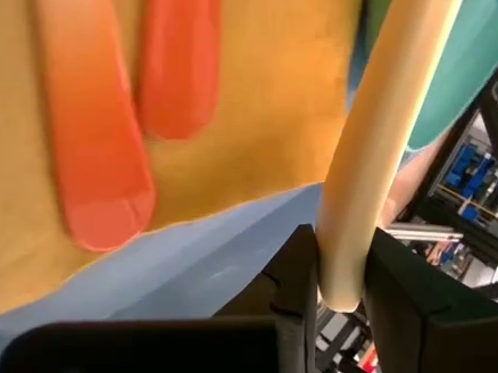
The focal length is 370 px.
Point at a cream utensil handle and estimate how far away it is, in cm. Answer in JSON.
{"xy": [370, 180], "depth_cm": 8.3}
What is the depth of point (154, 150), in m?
0.094
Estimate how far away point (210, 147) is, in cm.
11.2
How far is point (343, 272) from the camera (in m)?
0.088
